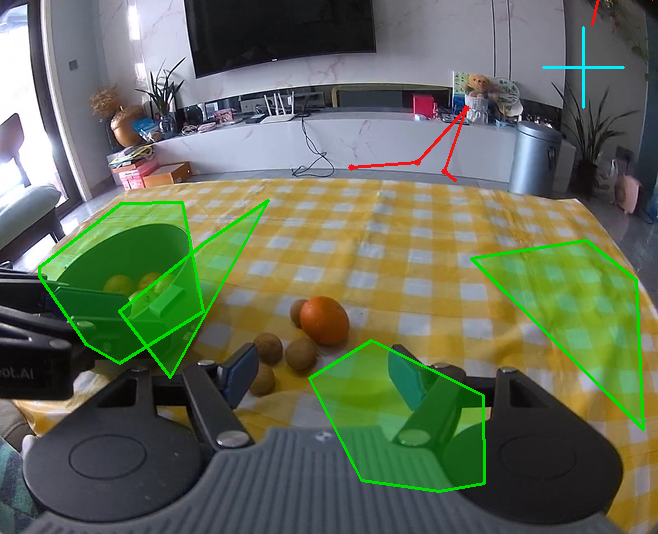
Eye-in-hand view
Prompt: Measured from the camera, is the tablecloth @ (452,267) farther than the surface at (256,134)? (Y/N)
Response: N

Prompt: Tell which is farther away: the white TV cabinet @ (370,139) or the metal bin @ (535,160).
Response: the white TV cabinet

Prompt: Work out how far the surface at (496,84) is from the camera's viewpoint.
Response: roughly 4.3 ft

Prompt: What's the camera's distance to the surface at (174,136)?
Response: roughly 6.2 ft

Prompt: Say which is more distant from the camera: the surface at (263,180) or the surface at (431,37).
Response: the surface at (431,37)

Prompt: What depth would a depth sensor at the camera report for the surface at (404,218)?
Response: roughly 1.4 ft

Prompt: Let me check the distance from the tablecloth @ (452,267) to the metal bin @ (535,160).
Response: roughly 4.2 ft

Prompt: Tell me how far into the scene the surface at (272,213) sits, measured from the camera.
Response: roughly 1.6 ft

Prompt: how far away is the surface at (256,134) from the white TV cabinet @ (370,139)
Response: roughly 2.2 ft

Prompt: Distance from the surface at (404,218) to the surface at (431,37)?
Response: roughly 5.3 ft

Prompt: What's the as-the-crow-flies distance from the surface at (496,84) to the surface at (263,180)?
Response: roughly 5.3 ft

